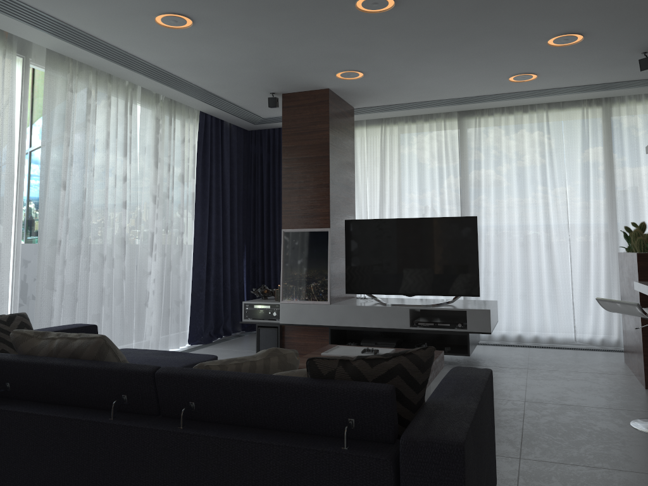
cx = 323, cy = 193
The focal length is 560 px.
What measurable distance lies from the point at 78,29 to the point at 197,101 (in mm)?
1961

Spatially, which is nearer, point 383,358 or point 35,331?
point 383,358

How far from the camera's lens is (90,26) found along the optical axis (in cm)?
387

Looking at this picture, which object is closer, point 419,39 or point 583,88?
point 419,39

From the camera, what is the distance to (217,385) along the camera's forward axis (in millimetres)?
1789

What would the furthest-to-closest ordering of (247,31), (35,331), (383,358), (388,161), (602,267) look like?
(388,161), (602,267), (247,31), (35,331), (383,358)

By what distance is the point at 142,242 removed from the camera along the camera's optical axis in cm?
534

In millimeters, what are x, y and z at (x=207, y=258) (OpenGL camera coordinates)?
(-1323, -741, -6333)

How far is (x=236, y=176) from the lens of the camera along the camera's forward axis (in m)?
6.90

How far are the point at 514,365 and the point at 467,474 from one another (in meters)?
3.65

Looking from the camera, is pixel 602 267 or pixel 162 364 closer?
pixel 162 364

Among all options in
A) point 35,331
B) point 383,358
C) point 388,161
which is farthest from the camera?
point 388,161

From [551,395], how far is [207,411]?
2.88 meters

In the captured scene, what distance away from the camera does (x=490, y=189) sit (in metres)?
6.21

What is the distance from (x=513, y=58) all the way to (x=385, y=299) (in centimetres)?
258

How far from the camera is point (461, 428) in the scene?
1.56 m

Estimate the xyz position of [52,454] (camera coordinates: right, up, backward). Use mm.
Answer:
(-928, -895, -1913)

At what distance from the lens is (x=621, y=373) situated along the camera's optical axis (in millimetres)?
4479

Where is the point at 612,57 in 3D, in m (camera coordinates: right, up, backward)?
(2.37, 1.11, -4.58)

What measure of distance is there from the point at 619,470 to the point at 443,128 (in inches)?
174

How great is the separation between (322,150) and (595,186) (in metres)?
2.90

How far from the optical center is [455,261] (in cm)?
495

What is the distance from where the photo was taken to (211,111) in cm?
622
